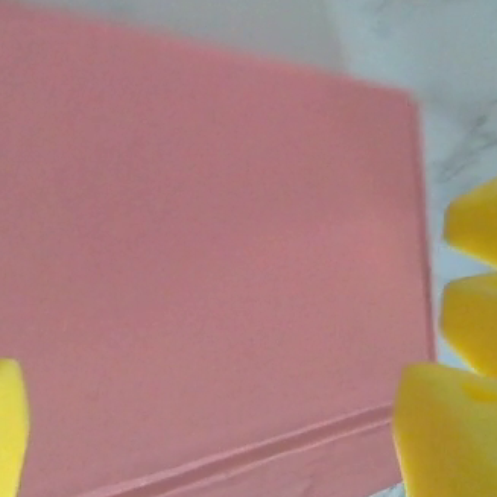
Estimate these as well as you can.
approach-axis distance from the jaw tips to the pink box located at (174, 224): 77 millimeters.
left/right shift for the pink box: Left by 11 millimeters.
